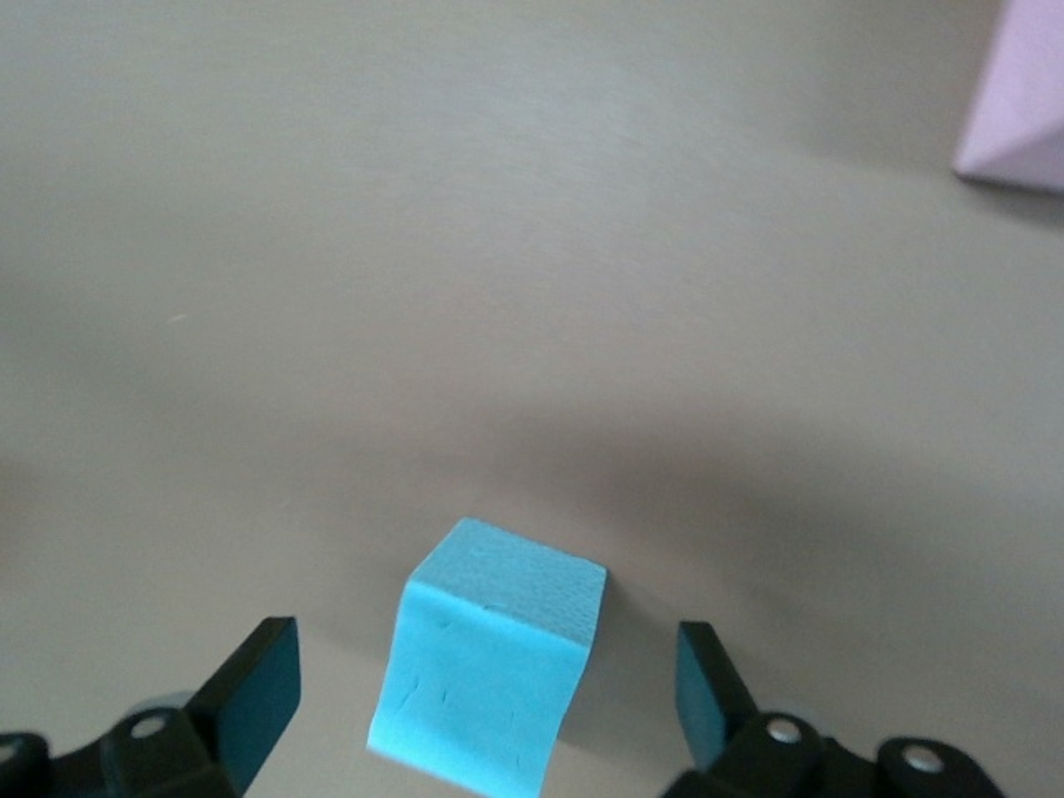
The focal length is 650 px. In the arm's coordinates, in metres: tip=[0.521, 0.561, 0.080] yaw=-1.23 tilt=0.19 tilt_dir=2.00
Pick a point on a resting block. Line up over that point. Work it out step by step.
Resting block: at (496, 622)
Going straight down, the gripper lands at: (550, 522)
Gap right in the picture ≈ -0.008 m
Gap up in the picture ≈ -0.013 m
Picture right, in the arm's axes = (cos(yaw), sin(yaw)) = (cos(-1.23), sin(-1.23)) = (0.334, -0.942)
Picture up, in the arm's axes = (-sin(yaw), cos(yaw)) = (0.942, 0.334)
Move = gap right × picture right + gap up × picture up = -0.008 × (0.334, -0.942) + (-0.013) × (0.942, 0.334) = (-0.015, 0.003) m
Goal = tip + move = (0.521, 0.561) + (-0.015, 0.003) = (0.506, 0.564) m
Distance to move = √((-0.015)² + 0.003²) = 0.015 m
Lined up before the move (within 0.02 m)? 0.015 < 0.02, so yes
